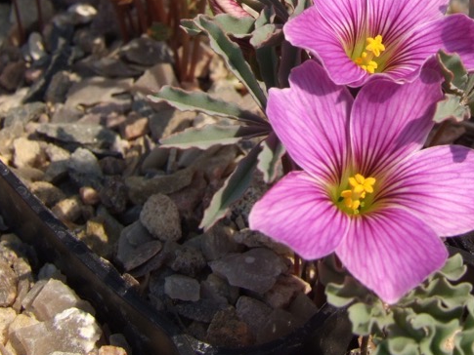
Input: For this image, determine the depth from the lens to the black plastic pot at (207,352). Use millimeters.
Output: ~180mm
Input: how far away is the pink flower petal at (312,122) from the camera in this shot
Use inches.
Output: ~7in
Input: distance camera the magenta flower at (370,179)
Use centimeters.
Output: ~17cm
